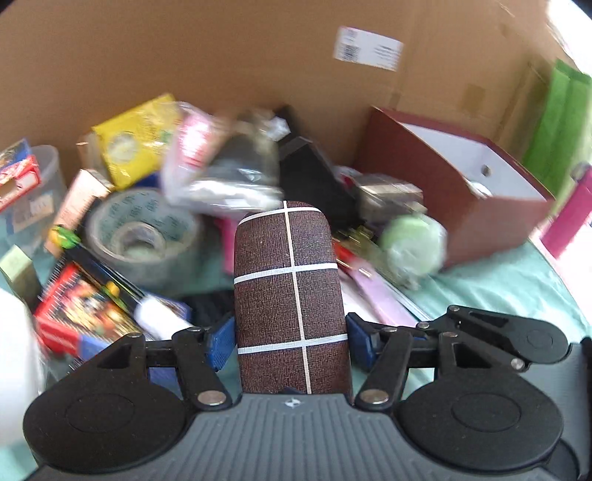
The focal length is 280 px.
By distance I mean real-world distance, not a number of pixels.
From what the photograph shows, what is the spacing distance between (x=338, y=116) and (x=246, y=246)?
0.24m

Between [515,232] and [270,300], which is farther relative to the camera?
[515,232]

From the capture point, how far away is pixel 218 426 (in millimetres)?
49

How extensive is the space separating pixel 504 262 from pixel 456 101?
253mm

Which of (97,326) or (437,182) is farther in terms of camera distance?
(437,182)

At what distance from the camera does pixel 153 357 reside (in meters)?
0.09

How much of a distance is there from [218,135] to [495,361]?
0.22 metres

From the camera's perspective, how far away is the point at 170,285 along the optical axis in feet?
0.54

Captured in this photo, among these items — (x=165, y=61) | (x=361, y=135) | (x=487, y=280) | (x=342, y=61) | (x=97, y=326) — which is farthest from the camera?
(x=361, y=135)

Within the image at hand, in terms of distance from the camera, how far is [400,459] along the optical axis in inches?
1.50

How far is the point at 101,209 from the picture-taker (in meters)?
0.17

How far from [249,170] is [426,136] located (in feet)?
1.01

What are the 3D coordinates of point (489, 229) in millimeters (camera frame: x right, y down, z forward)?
(213, -23, 241)

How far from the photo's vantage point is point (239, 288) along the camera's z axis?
12.9 cm

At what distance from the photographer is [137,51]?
0.556ft

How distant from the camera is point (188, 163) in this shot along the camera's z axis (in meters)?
0.18

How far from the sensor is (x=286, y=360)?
114 mm

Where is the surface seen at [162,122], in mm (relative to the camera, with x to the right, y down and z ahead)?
(-116, -115, 209)

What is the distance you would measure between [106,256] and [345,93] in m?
0.29

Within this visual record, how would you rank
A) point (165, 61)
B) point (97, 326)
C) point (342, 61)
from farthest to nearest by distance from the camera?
point (342, 61)
point (165, 61)
point (97, 326)

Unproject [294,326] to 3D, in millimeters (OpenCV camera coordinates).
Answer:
(1, 33, 119)

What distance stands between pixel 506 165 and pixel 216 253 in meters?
0.49
